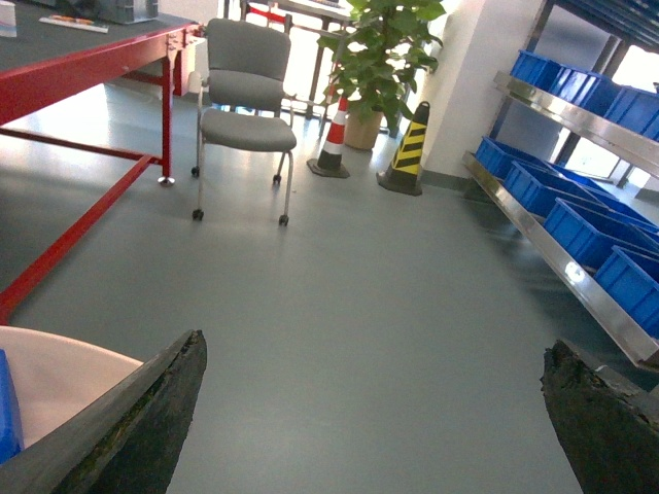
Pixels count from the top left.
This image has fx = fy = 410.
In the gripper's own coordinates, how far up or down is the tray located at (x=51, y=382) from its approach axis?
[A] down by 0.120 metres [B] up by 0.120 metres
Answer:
A
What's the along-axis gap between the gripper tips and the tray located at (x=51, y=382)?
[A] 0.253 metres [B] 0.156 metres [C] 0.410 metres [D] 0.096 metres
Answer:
D
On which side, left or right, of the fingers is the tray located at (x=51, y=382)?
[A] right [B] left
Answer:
B
